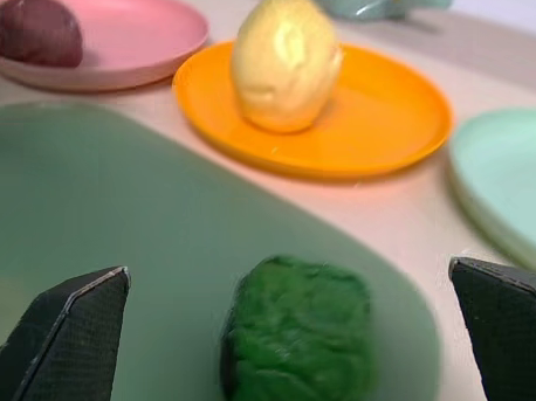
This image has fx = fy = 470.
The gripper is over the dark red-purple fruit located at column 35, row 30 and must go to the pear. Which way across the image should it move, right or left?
right
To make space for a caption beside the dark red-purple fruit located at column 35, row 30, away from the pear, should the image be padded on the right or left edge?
left
